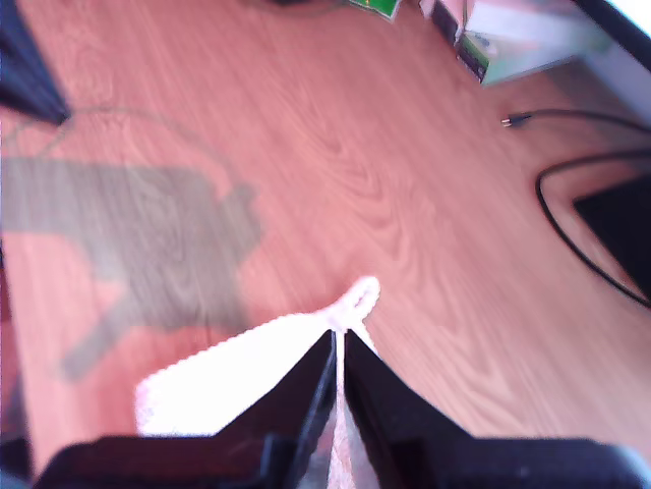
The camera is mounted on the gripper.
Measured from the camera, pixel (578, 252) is 38.3 cm away.
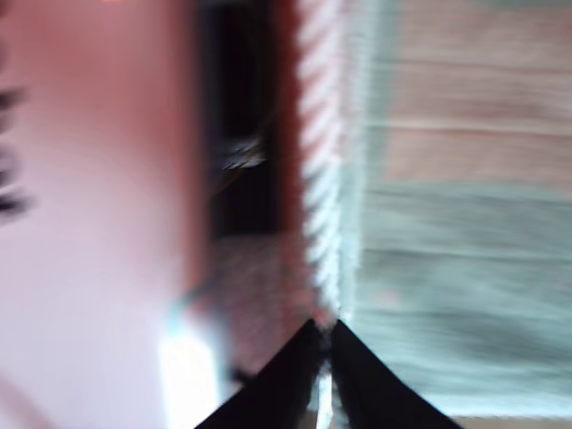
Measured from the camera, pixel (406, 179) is 16.8 cm away.
